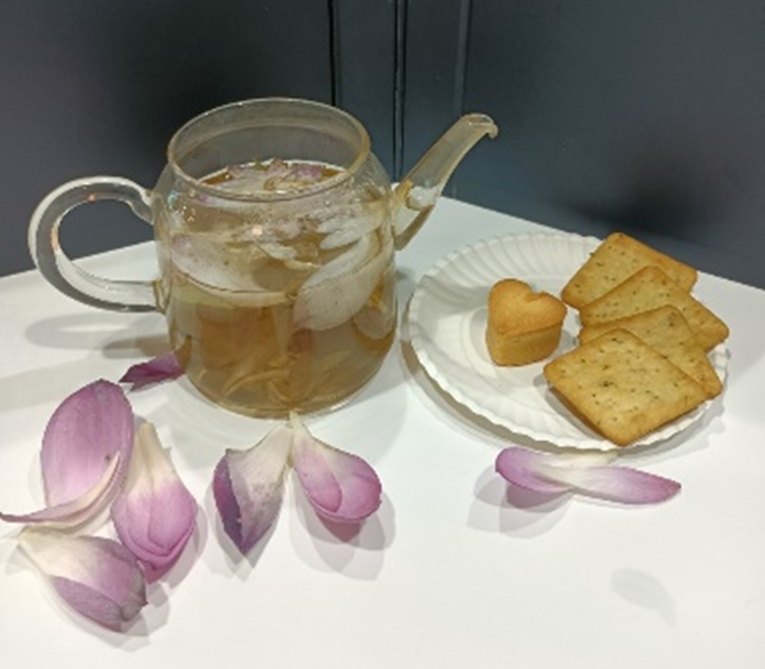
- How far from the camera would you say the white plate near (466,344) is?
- approximately 80.5cm
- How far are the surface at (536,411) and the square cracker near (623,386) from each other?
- approximately 4.5cm
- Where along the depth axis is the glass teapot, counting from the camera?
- approximately 71.7cm
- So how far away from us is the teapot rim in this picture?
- approximately 70.3cm
